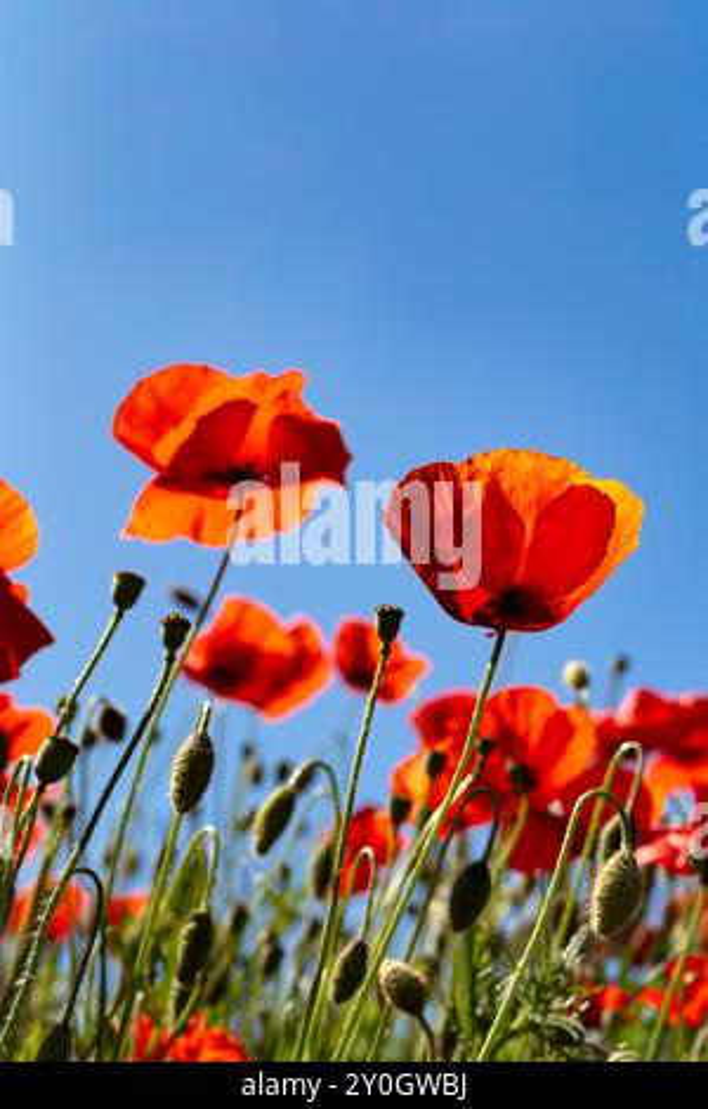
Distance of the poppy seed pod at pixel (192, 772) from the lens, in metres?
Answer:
0.570 metres
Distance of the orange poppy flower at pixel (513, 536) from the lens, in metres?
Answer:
0.612 metres
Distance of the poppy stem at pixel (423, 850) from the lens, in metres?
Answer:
0.572 metres
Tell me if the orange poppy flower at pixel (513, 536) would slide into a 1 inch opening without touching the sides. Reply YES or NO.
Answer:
NO
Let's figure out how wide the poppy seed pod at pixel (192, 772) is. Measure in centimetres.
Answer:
1.0 centimetres
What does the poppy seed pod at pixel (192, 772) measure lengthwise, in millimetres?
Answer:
23 millimetres
